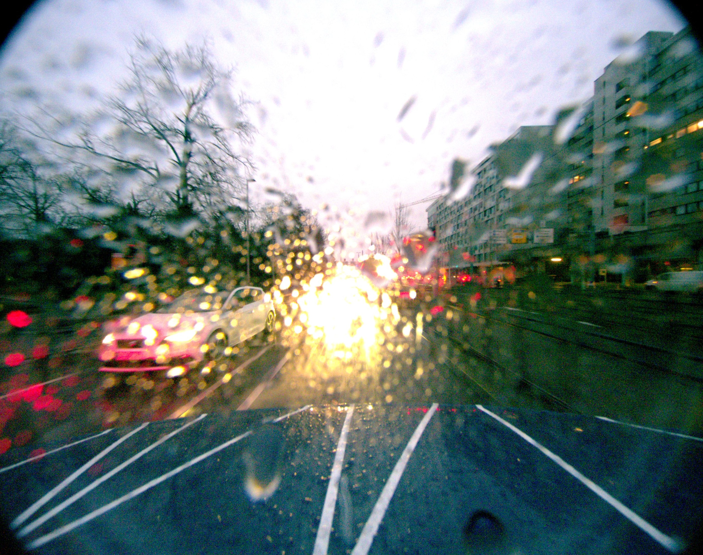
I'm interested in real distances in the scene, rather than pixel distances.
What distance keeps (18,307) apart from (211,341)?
70.0ft

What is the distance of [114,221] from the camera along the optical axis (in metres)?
40.2

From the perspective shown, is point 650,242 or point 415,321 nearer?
point 415,321

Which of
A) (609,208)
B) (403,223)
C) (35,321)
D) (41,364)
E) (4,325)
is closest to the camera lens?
(41,364)

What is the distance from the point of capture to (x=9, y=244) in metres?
29.2

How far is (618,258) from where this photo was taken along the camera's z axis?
33188mm

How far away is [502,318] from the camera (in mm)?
8939

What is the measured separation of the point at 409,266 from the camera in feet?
221

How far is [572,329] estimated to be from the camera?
6.96 m

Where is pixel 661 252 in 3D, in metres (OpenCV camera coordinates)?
(35.60, -3.15, 28.45)

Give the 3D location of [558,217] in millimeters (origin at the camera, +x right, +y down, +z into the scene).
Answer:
(44891, -13698, 53978)

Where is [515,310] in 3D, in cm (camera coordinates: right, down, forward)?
(683, 128, 1038)

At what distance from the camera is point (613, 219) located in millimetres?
42025

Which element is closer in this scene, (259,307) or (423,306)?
(259,307)

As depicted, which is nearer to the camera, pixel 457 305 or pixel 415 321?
pixel 415 321

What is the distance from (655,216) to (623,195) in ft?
17.2

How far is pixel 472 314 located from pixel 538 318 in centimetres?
211

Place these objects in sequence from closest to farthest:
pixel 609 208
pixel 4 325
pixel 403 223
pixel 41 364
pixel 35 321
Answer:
pixel 41 364, pixel 4 325, pixel 35 321, pixel 403 223, pixel 609 208

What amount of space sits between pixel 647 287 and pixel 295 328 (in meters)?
33.1

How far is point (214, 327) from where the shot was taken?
470 centimetres

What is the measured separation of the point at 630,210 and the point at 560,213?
45.7ft

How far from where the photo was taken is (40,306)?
14.6 metres

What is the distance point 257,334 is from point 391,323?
432 cm
